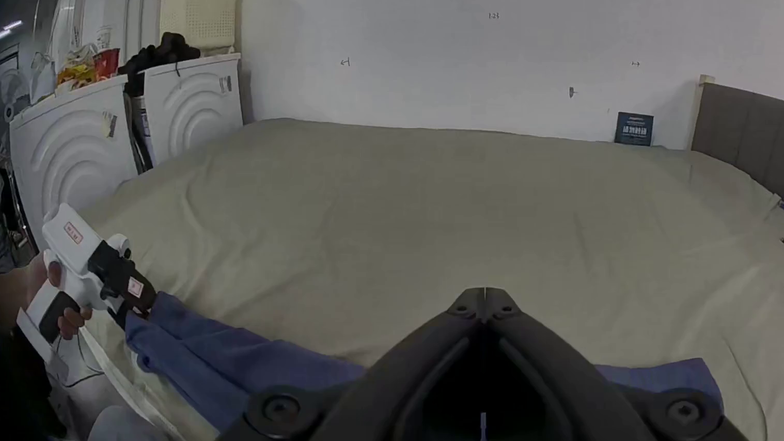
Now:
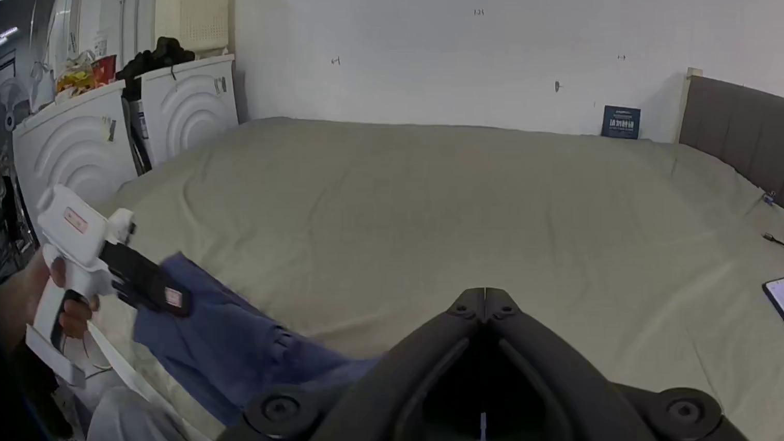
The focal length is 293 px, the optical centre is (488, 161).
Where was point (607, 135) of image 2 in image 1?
[620, 141]
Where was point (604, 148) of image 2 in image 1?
[620, 155]
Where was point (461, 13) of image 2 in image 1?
[475, 17]
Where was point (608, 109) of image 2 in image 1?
[621, 115]
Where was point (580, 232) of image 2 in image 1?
[609, 238]
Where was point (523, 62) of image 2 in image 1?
[537, 68]
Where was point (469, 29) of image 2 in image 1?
[483, 33]
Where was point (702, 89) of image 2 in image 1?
[715, 96]
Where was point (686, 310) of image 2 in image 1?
[720, 314]
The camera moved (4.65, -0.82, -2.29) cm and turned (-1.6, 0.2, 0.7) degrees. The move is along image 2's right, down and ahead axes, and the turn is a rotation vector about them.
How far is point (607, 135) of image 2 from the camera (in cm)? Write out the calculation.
Same point in image 1: (620, 141)
Lens distortion: too large to triangulate
Depth ≈ 123.8 cm
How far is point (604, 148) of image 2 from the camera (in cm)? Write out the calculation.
Same point in image 1: (620, 155)
Lens distortion: too large to triangulate
Depth ≈ 98.9 cm
